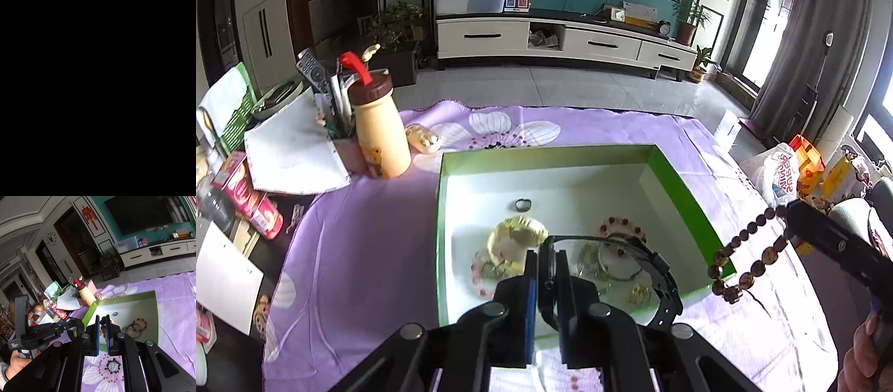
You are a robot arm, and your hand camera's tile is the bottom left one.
Seen from the camera, the spot at pixel x=71, y=259 lies at a depth of 2.64m.
The actual distance between the green box @ x=89, y=315 and the spot at pixel x=83, y=342 is close to 0.33m.
From where the picture was taken, the green box @ x=89, y=315 is about 0.40m away.
The z-distance from the camera to the spot at pixel x=40, y=278 is 3.30m.
